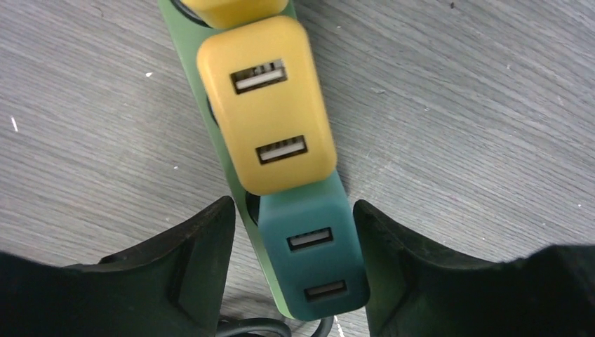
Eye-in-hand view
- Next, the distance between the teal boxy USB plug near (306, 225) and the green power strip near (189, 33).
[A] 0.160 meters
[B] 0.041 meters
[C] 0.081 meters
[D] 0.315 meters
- C
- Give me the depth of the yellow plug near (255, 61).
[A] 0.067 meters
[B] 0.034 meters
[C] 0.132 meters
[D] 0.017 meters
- A
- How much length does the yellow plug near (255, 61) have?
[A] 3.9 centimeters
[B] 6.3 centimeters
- A
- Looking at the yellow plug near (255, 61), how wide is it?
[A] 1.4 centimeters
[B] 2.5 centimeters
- B
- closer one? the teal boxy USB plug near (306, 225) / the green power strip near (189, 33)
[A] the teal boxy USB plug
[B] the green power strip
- A
